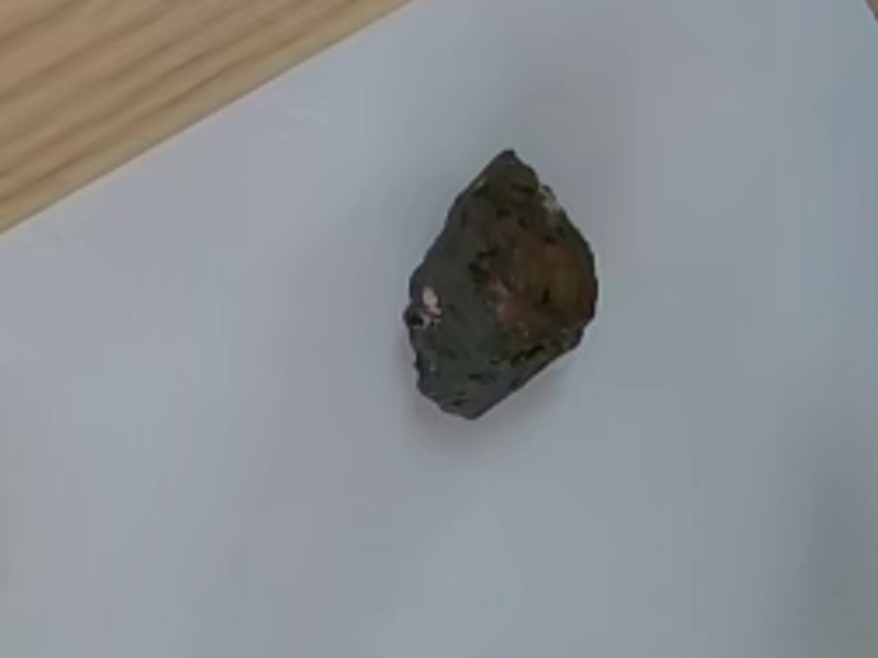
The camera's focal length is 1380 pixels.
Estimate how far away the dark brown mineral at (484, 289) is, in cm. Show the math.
Actual size ≈ 1.8 cm
Edges: (434, 239), (556, 360)
Size in pixels = √((556 - 434)² + (360 - 239)²) = 172 px
Depth = focal length · actual size / size in pixels = 1380 · 1.8 / 172 = 14.4 cm
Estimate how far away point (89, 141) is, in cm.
16.2
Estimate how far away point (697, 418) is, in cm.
16.6
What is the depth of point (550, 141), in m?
0.167
